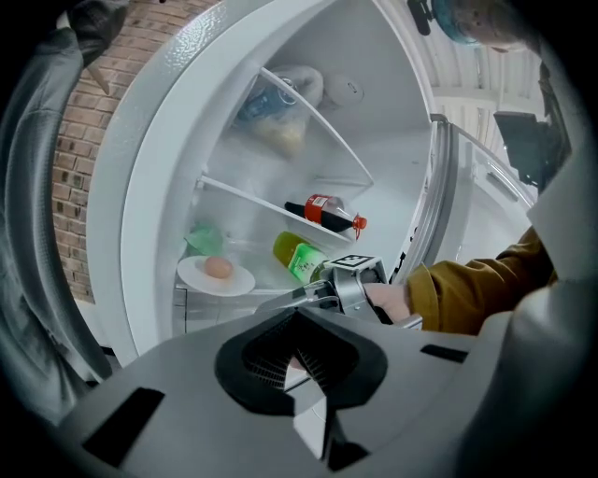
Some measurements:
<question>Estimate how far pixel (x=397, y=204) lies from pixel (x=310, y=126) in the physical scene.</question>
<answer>The distance is about 428 mm.</answer>
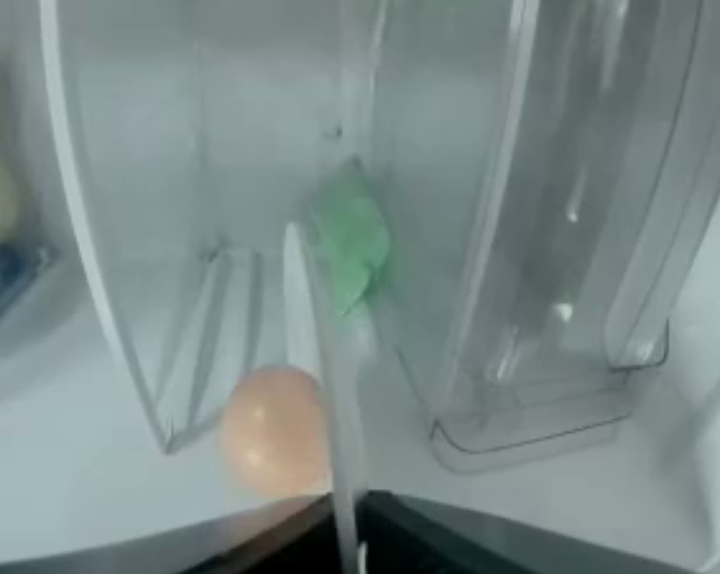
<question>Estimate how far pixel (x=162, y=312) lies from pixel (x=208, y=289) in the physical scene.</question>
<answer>The distance is about 51 mm.</answer>
